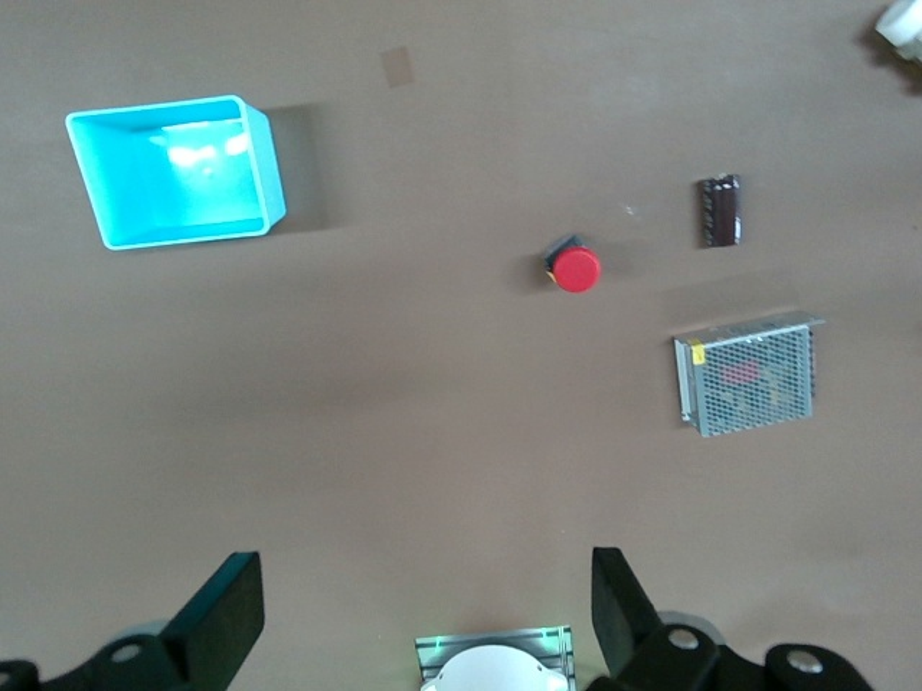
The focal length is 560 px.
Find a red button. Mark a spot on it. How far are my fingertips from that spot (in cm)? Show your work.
Where the fingertips would meet: at (430, 562), depth: about 16.4 cm
Red button: at (578, 267), depth: about 46.4 cm
Forward = object depth - fingertip depth = 46.4 - 16.4 = 30.0 cm
Right of the fingertips: about 10.4 cm
Down from the fingertips: about -13.3 cm
Total distance = sqrt(forward^2 + right^2 + down^2) = sqrt(30.0^2 + 10.4^2 + (-13.3)^2) = 34.4 cm
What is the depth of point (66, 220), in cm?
53.1
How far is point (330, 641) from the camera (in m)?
0.700
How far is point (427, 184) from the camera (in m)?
0.515
